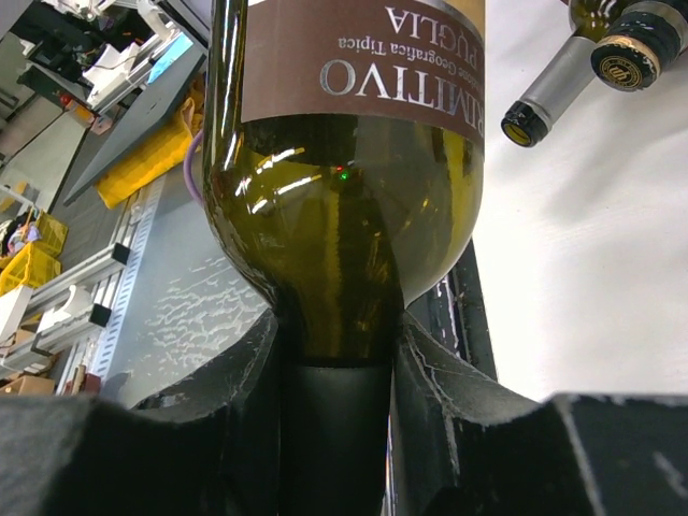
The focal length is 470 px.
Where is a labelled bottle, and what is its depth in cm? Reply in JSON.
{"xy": [344, 120], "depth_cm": 9.4}
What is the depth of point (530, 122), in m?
0.29
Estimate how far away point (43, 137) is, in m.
5.21
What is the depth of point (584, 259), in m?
0.31
